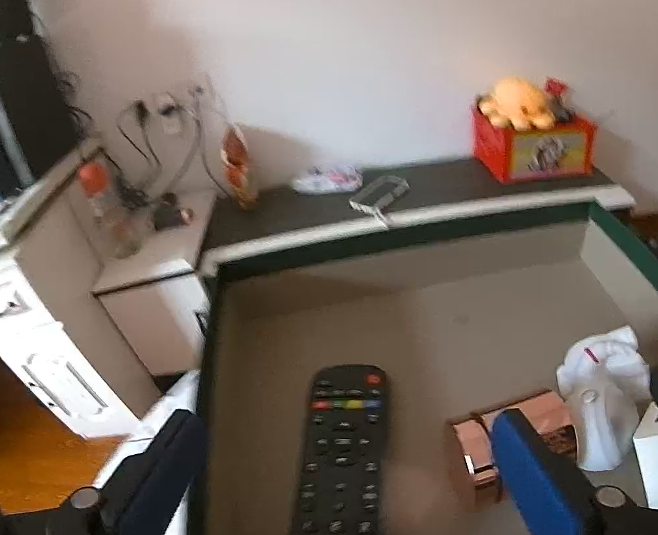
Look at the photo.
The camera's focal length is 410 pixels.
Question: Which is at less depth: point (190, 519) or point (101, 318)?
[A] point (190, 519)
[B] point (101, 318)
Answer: A

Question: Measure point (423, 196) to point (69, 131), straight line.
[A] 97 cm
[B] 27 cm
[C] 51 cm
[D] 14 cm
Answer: A

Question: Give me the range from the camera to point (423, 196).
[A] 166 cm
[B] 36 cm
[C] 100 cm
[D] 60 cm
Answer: C

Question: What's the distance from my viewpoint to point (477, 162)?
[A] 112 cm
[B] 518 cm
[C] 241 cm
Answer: A

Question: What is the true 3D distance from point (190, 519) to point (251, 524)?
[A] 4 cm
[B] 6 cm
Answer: A

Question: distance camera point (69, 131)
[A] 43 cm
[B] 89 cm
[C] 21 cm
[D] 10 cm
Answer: B

